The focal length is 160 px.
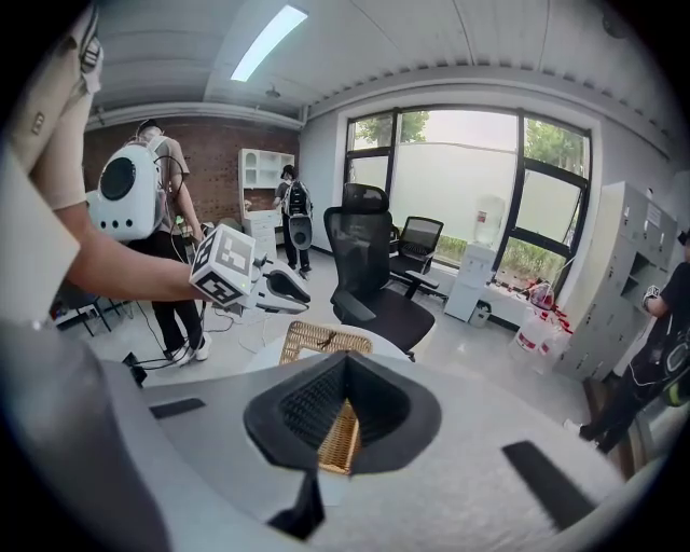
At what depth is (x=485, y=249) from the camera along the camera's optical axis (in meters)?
1.279

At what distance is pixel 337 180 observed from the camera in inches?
106.39

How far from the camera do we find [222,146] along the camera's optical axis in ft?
6.211

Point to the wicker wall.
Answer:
[339,438]

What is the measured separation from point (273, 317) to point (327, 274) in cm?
112.9

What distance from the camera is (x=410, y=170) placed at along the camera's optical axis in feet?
6.785

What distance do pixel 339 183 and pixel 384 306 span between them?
8.339ft

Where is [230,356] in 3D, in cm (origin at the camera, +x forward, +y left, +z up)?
(101.4, 92.3, -66.3)

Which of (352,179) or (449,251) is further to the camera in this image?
(352,179)

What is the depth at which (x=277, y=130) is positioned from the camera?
95.77 inches

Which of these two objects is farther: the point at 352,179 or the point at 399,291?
the point at 352,179

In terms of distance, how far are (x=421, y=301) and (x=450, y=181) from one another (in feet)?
5.347

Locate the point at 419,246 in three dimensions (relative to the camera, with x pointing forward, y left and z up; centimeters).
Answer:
(187.2, -85.7, 30.0)

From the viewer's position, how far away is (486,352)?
3.946ft

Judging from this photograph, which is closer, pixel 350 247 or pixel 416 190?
pixel 350 247

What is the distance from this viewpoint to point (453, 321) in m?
1.619

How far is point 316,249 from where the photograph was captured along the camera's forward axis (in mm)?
3440

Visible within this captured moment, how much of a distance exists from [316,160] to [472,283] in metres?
3.205
